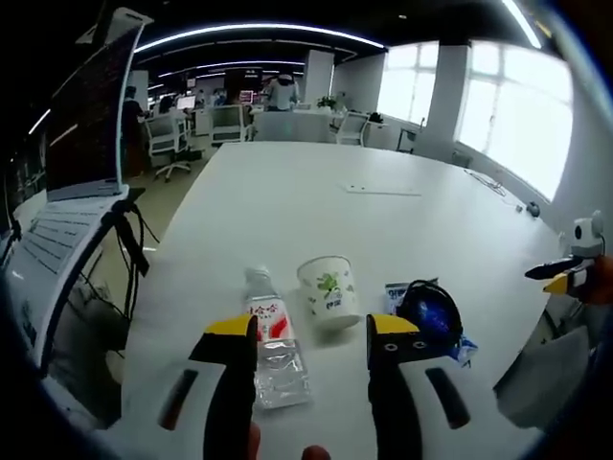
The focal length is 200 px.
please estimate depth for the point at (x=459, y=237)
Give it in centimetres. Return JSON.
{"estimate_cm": 44.0}

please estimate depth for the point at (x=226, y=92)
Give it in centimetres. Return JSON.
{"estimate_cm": 230.3}

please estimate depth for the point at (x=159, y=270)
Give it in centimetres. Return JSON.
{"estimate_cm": 26.1}

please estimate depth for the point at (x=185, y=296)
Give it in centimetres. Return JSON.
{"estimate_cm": 23.7}

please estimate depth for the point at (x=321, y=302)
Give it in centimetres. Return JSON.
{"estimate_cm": 21.1}

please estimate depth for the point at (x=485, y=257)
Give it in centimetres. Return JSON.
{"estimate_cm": 37.9}

